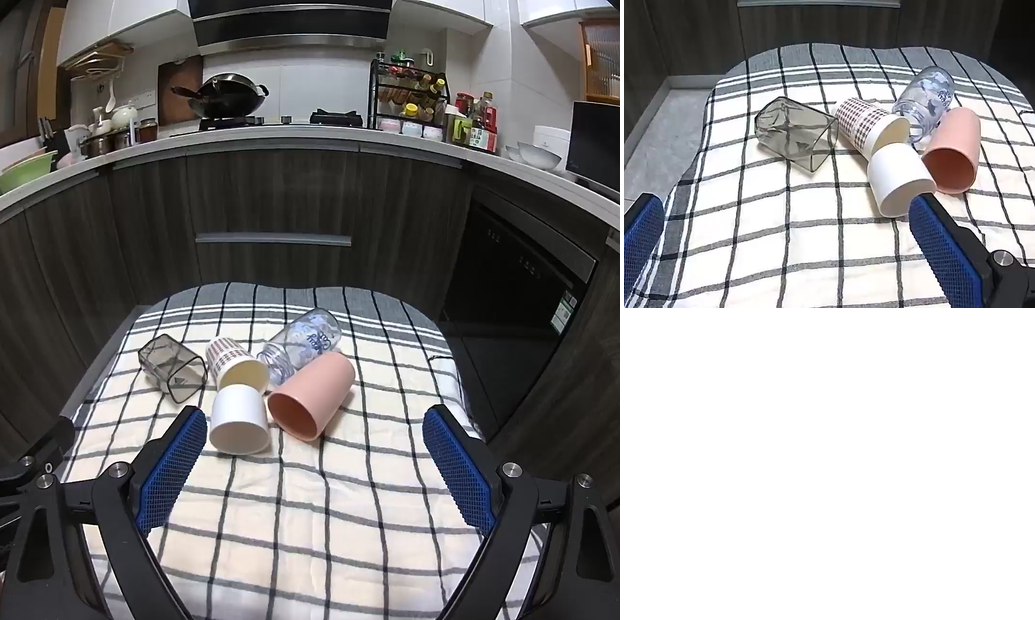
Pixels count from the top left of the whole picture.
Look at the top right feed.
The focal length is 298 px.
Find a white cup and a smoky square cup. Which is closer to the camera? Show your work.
White cup: pixel (898, 179), depth ≈ 28.2 cm
Smoky square cup: pixel (794, 133), depth ≈ 41.8 cm
Depths: 28.2 < 41.8
Closer: white cup
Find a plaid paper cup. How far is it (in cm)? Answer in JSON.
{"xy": [870, 125], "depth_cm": 34.3}
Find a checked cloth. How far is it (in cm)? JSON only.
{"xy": [790, 267], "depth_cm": 27.5}
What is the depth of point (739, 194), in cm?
34.8
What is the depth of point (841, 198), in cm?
33.5
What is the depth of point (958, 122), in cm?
32.9
